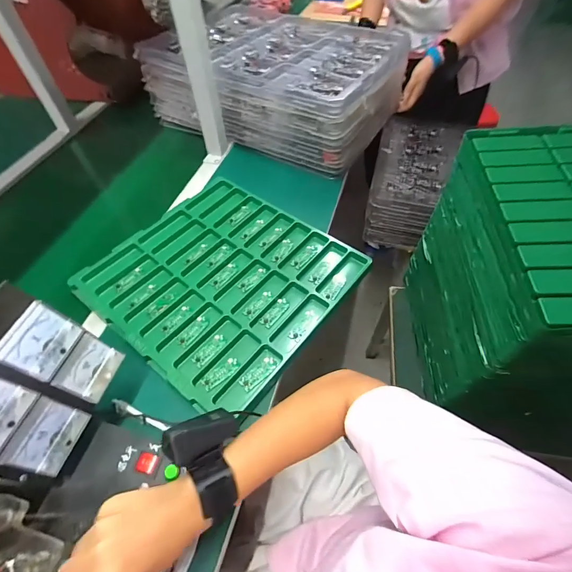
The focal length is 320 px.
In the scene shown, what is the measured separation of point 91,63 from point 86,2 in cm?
20.3

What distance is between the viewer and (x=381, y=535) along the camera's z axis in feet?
0.809

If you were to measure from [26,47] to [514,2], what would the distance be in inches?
47.68

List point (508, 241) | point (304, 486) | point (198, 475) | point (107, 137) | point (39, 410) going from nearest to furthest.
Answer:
1. point (198, 475)
2. point (39, 410)
3. point (508, 241)
4. point (304, 486)
5. point (107, 137)

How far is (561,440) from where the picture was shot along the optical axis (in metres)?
0.783

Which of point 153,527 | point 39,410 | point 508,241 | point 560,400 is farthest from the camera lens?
point 560,400

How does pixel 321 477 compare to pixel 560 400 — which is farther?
pixel 560 400

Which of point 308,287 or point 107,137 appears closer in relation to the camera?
point 308,287

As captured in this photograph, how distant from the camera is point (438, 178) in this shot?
35.47 inches

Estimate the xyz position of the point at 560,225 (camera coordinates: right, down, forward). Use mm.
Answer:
(480, -106, 553)

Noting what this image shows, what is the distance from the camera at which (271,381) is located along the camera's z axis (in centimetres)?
45.4

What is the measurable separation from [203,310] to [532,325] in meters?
0.462

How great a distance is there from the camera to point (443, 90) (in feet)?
4.007

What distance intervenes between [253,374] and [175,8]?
0.641 m

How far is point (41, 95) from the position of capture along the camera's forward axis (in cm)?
80.8

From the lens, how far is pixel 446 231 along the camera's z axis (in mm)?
650

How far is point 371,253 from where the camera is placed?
158.8cm

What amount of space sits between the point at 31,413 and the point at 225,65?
0.760m

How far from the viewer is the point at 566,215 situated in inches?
20.21

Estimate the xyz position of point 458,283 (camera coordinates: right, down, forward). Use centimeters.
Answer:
(32.3, -0.3, 59.1)

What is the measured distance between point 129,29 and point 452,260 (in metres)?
1.429

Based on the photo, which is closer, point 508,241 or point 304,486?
point 508,241

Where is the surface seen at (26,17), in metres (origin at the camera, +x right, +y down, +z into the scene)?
(-0.637, -0.657, 0.815)
